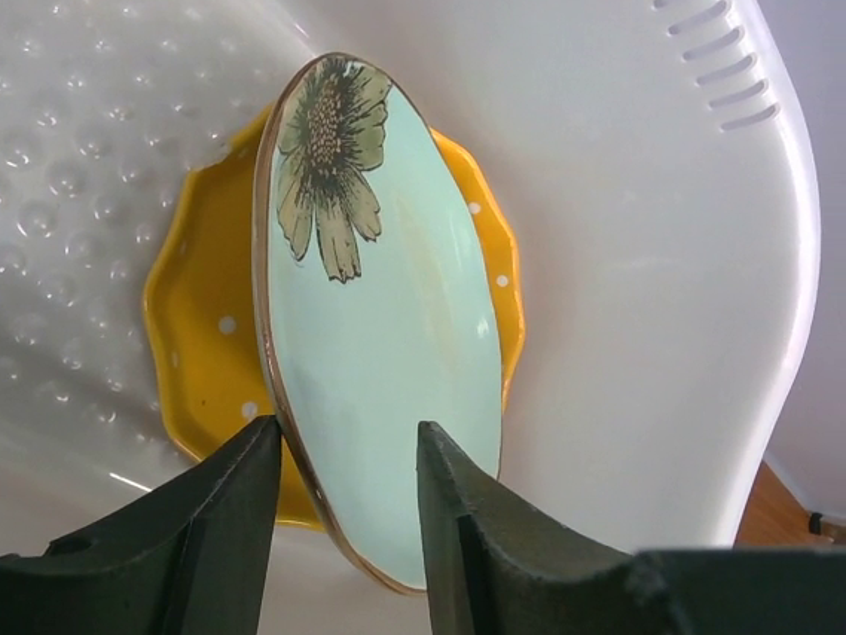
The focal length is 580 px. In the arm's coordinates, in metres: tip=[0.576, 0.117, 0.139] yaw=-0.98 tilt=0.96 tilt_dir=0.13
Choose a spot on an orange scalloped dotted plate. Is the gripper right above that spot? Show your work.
Orange scalloped dotted plate: at (197, 301)
Going straight down, the gripper lands at: (328, 426)
Error right in the image ≈ -0.008 m
Error up in the image ≈ 0.037 m
Image right, in the arm's axes = (cos(yaw), sin(yaw)) = (cos(-0.98), sin(-0.98)) = (0.557, -0.830)
Image up, in the arm's axes = (-sin(yaw), cos(yaw)) = (0.830, 0.557)
Move = error right × image right + error up × image up = -0.008 × (0.557, -0.830) + 0.037 × (0.830, 0.557) = (0.026, 0.027) m
New position = tip + move = (0.576, 0.117) + (0.026, 0.027) = (0.602, 0.144) m
Distance to move = √(0.026² + 0.027²) = 0.037 m
Lined up (within 0.02 m)? 0.037 ≥ 0.02, so no
